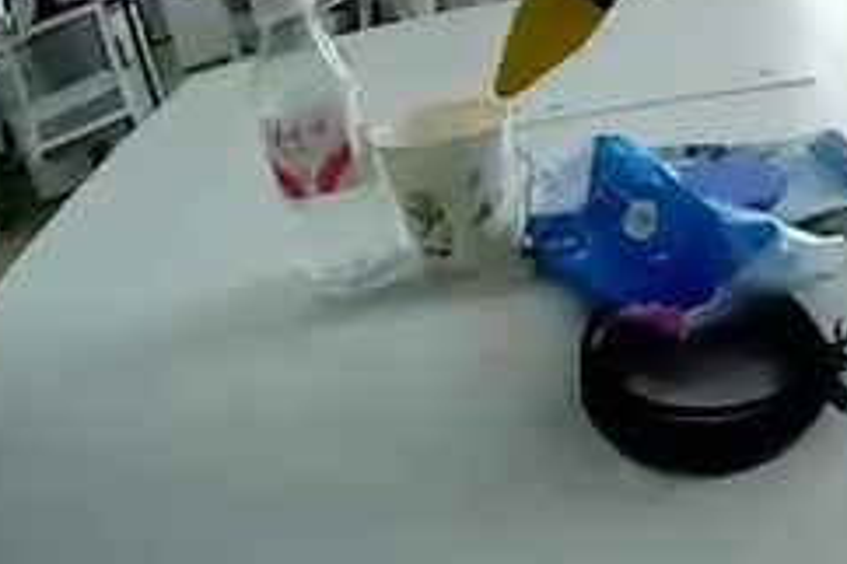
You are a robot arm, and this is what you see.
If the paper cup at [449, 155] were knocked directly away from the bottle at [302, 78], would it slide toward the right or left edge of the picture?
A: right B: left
A: right

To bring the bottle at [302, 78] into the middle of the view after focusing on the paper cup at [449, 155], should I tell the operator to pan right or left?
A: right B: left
B: left

